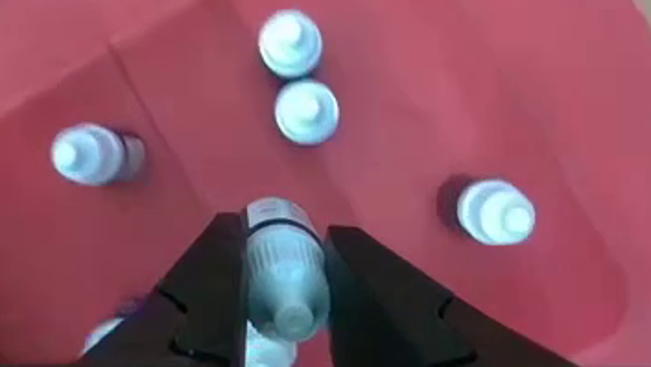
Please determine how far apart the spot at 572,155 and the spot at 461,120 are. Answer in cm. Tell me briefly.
The estimated distance from the spot at 461,120 to the spot at 572,155 is 3.7 centimetres.

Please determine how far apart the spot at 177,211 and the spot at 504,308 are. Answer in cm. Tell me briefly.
The estimated distance from the spot at 504,308 to the spot at 177,211 is 11.3 centimetres.

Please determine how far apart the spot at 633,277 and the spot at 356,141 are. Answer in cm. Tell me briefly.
The estimated distance from the spot at 356,141 to the spot at 633,277 is 9.9 centimetres.

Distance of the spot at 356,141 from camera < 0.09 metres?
No

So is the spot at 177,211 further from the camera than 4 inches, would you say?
Yes

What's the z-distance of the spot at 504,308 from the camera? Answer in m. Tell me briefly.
The spot at 504,308 lies at roughly 0.210 metres from the camera.

